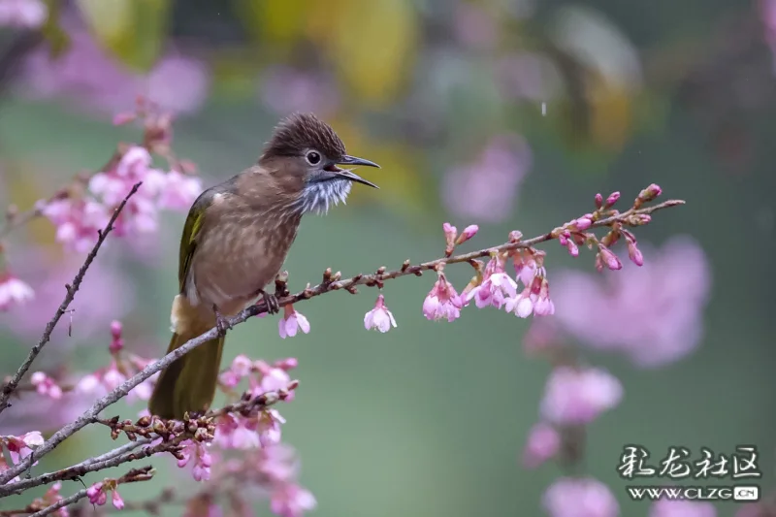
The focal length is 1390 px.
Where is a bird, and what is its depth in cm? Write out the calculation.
Pixel: (247, 246)
Edges: (151, 412), (320, 121)
Apparent size = sqrt((320 - 151)**2 + (412 - 121)**2) = 337 px
True size ~ 18.5 cm
Distance = focal length * true size / apparent size = 1390 * 18.5 / 337 = 76.3 cm
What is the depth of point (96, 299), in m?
1.128
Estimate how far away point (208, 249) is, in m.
0.775
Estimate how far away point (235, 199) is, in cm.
77.7
